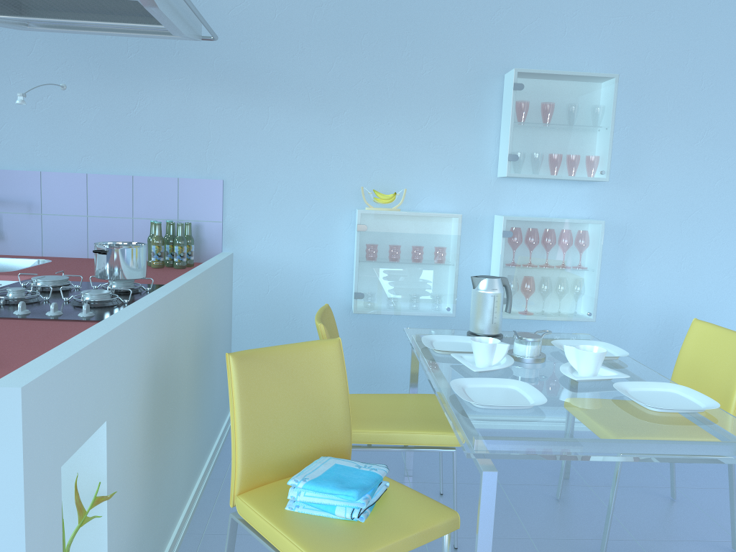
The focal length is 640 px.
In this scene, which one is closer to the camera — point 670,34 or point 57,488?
point 57,488

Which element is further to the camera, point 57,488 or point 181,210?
point 181,210

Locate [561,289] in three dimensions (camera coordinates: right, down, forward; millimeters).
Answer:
(854, 59, 2810)

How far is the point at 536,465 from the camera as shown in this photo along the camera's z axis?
266 cm

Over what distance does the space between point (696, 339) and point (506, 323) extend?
2.92ft

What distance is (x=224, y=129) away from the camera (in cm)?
280

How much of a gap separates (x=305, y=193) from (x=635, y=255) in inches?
61.4

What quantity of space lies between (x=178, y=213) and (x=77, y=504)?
177 centimetres

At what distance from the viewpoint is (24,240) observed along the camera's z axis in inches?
110

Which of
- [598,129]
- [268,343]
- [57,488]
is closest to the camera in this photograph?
[57,488]

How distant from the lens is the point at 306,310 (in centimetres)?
292

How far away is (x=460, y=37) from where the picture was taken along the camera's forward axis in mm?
2796

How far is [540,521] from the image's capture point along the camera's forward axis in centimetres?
220

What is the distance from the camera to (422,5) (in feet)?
9.09

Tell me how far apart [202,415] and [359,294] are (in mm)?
841

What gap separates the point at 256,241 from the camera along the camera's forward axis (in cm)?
287

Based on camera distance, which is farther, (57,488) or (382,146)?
(382,146)

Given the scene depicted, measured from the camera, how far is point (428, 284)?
2.77 metres

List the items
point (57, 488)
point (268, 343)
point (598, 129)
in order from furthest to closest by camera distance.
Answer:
point (268, 343) → point (598, 129) → point (57, 488)

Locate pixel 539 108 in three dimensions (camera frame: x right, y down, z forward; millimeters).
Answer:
(726, -710, 2698)

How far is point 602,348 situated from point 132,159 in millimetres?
2078

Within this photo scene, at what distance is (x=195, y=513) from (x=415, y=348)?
926mm

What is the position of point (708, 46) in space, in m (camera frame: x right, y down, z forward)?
(1.53, -1.03, 2.86)
